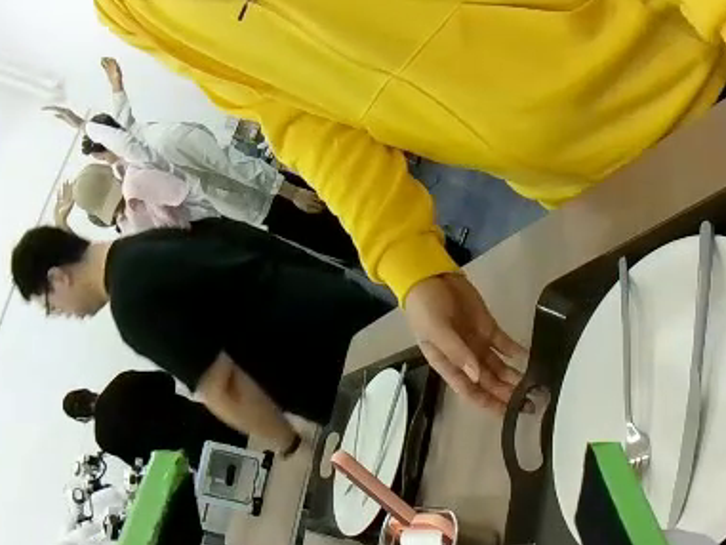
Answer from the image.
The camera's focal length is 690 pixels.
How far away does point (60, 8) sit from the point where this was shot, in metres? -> 3.804
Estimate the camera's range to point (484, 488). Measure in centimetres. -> 69.7
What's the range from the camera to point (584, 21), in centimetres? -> 53.5
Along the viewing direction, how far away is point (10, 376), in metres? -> 4.049
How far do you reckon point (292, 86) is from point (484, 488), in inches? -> 17.9
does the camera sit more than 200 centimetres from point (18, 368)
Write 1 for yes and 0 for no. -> 1
